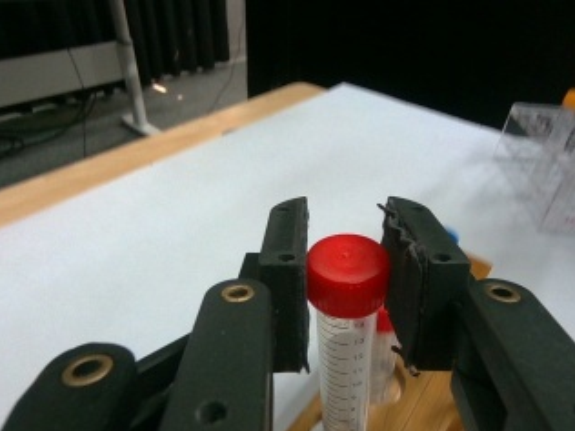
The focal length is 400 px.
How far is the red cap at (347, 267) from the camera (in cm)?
9.8
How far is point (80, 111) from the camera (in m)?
1.991
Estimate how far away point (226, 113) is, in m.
0.628
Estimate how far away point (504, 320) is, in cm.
6.2
